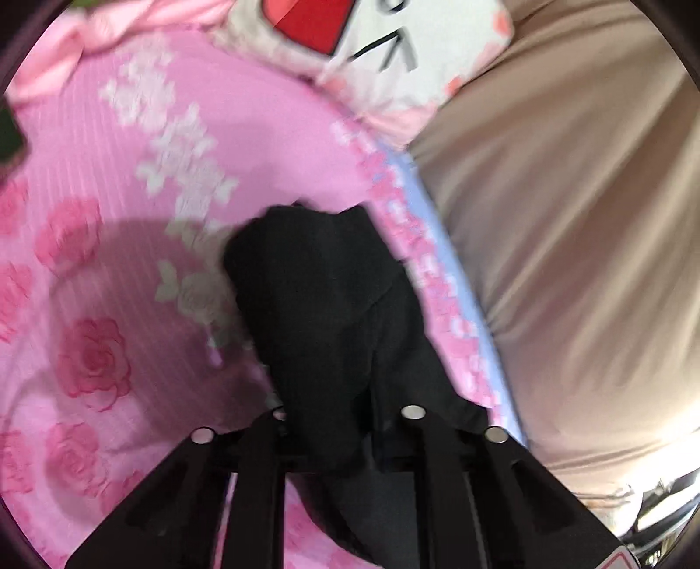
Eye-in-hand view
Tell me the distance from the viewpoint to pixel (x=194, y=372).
10.6 centimeters.
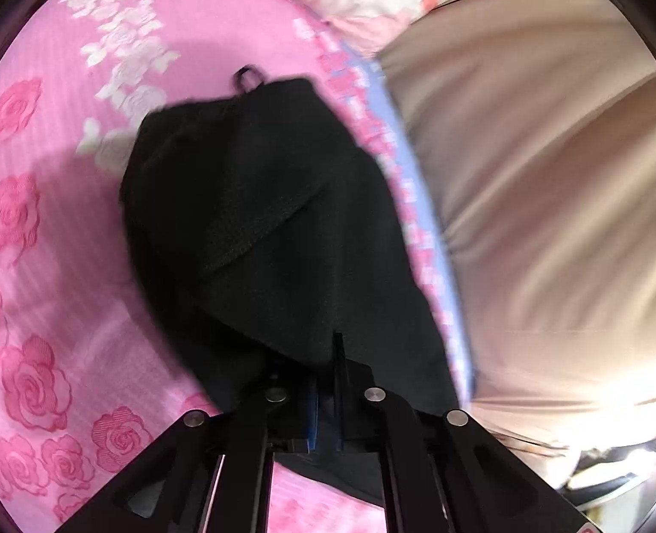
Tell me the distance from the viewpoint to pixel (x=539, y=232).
34.3 centimeters.
